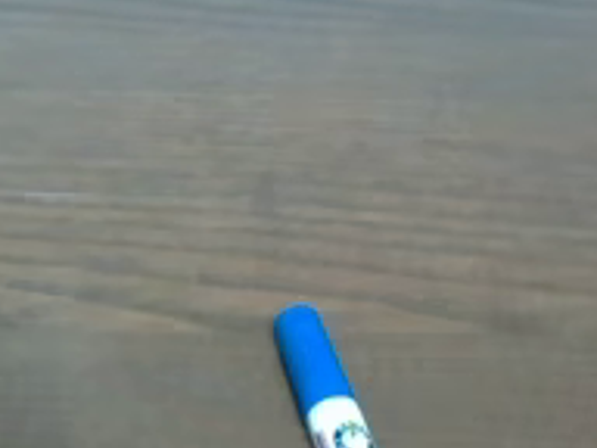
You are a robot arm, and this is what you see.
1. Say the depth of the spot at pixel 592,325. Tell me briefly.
The spot at pixel 592,325 lies at roughly 0.347 meters from the camera.
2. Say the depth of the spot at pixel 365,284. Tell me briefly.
The spot at pixel 365,284 lies at roughly 0.349 meters from the camera.
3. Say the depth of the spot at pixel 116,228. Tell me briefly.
The spot at pixel 116,228 lies at roughly 0.357 meters from the camera.
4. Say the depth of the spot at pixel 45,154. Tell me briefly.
The spot at pixel 45,154 lies at roughly 0.386 meters from the camera.
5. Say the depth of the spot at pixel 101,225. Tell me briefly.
The spot at pixel 101,225 lies at roughly 0.357 meters from the camera.
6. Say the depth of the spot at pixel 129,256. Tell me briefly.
The spot at pixel 129,256 lies at roughly 0.346 meters from the camera.
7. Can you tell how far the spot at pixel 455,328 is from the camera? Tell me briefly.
The z-distance from the camera to the spot at pixel 455,328 is 0.338 meters.
